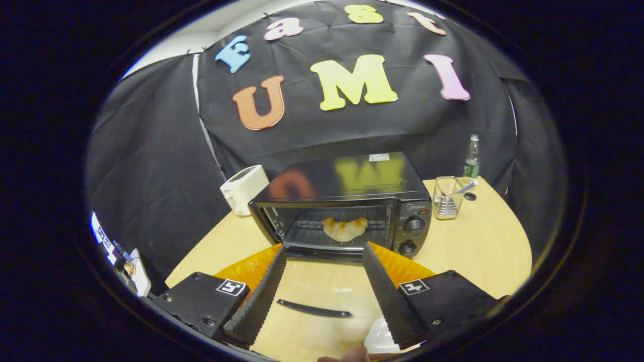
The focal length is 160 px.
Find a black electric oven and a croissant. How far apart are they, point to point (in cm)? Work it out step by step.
Black electric oven: at (351, 187), depth ≈ 26.1 cm
Croissant: at (345, 227), depth ≈ 33.4 cm
Gap across the image ≈ 10.0 cm
Depth gap = 33.4 - 26.1 = 7.3 cm
Distance = sqrt(gap across the image^2 + depth gap^2) = sqrt(10.0^2 + 7.3^2) = 12.4 cm
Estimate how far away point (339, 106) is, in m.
0.650
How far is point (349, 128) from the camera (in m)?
0.679
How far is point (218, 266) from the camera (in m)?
0.345
